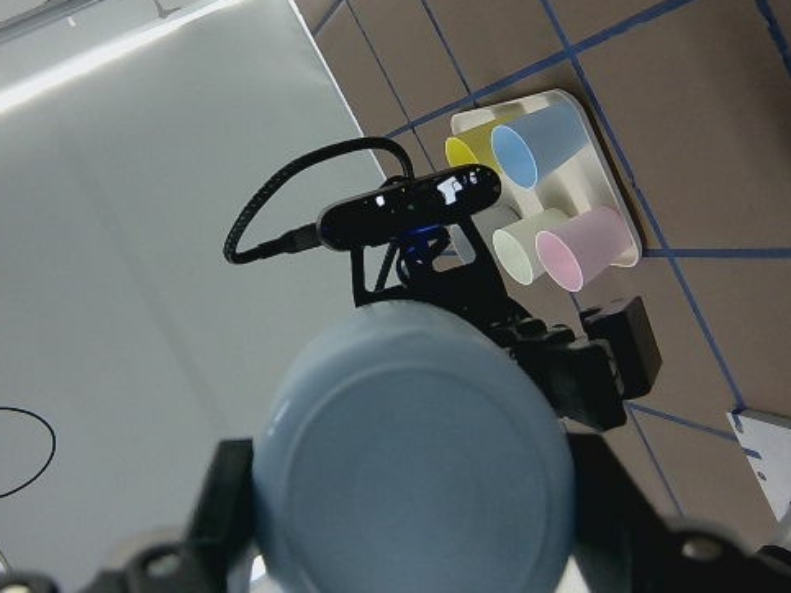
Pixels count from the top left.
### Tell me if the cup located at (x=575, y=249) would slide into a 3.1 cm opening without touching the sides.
Nope

